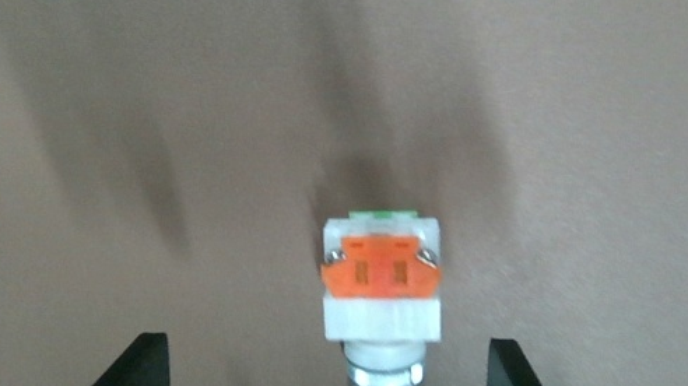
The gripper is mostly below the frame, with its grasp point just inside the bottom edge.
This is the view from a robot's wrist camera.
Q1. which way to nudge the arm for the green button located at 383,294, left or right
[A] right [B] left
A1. [A] right

